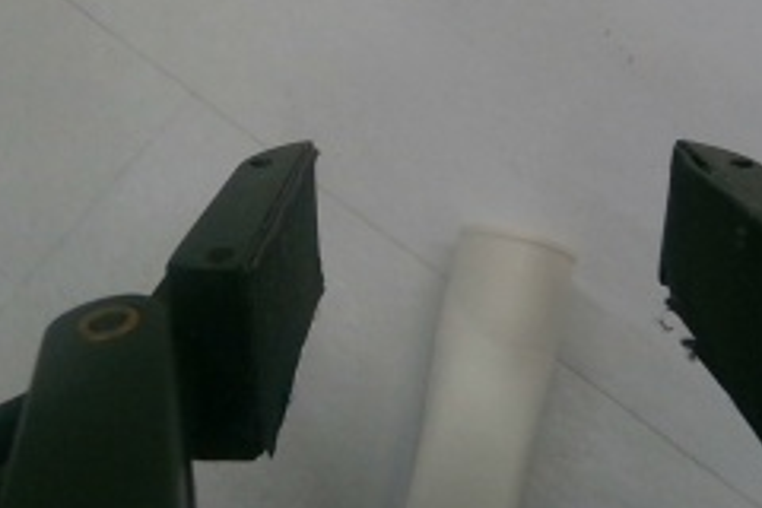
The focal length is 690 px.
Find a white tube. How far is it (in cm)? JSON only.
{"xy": [509, 284], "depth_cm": 13.0}
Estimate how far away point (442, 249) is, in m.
0.15
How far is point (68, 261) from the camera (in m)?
0.16
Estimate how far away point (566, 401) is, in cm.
14.4
